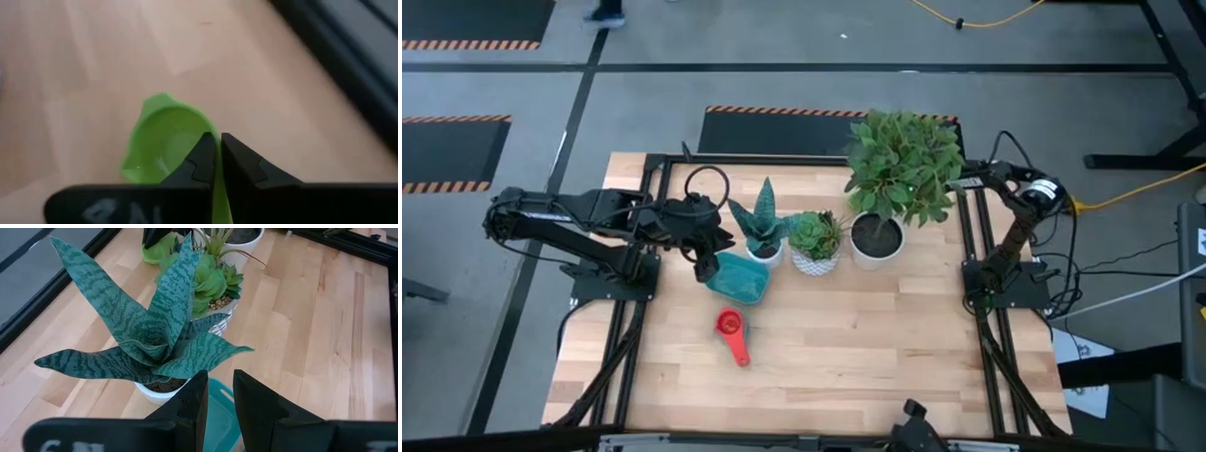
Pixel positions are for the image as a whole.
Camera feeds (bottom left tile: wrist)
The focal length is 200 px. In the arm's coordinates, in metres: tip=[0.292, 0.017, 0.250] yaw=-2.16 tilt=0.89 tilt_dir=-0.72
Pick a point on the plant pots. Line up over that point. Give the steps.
Plant pots: at (156, 253)
Spot straight below the gripper: (183, 431)
Gap right in the picture ≈ -0.082 m
Gap up in the picture ≈ 0.380 m
Picture right, in the arm's axes = (cos(yaw), sin(yaw)) = (cos(-2.16), sin(-2.16)) = (-0.556, -0.831)
Picture up, in the arm's axes = (-sin(yaw), cos(yaw)) = (0.831, -0.556)
Move = gap right * picture right + gap up * picture up = -0.082 * (-0.556, -0.831) + 0.380 * (0.831, -0.556) = (0.361, -0.143) m
Goal = tip + move = (0.292, 0.017) + (0.361, -0.143) = (0.653, -0.126) m
Distance to move = sqrt(0.361^2 + (-0.143)^2) = 0.388 m
Lined up already (within 0.02 m)? 0.388 >= 0.02, so no
